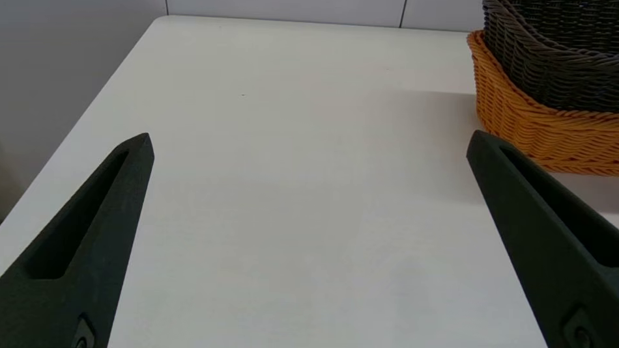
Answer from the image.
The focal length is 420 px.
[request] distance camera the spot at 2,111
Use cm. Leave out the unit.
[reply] 79.7
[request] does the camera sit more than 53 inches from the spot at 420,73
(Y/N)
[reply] N.
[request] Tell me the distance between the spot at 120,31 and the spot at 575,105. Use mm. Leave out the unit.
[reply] 666
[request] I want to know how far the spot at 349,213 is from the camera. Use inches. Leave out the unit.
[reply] 15.5
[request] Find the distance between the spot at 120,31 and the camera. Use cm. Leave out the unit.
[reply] 69.2
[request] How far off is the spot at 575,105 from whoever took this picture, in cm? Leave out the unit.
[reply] 41.1
